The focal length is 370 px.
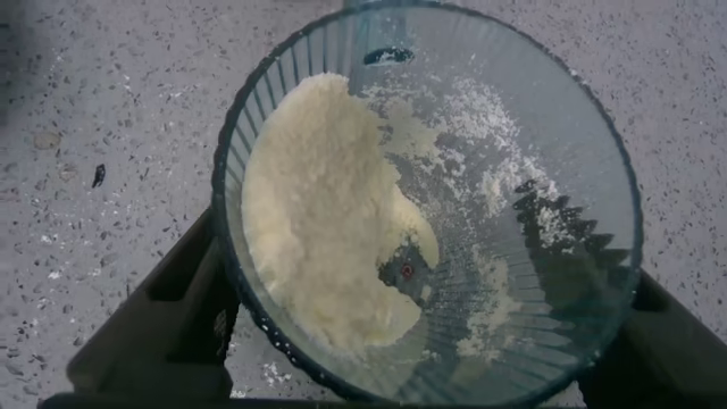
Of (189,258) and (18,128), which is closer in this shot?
(189,258)

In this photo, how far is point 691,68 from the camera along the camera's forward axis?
0.786 ft

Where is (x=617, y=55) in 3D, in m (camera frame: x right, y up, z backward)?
(0.164, 0.098, -0.234)

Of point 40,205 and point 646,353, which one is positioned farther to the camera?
point 40,205

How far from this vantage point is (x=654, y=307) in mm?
75

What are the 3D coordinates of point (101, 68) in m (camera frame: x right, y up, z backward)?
(-0.129, 0.069, -0.181)

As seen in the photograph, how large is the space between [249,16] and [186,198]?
10.8 centimetres

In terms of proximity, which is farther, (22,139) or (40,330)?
(22,139)

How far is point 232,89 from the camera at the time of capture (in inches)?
7.41

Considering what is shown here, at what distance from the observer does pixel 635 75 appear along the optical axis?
9.08 inches

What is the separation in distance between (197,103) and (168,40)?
4.1cm

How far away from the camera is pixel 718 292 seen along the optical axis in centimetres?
19.4

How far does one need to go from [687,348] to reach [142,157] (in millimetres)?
199

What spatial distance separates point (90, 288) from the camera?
0.153m

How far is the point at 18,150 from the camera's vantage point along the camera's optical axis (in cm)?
16.4

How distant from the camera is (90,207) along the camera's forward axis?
0.162 meters

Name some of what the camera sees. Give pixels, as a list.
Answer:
- cup (544, 148)
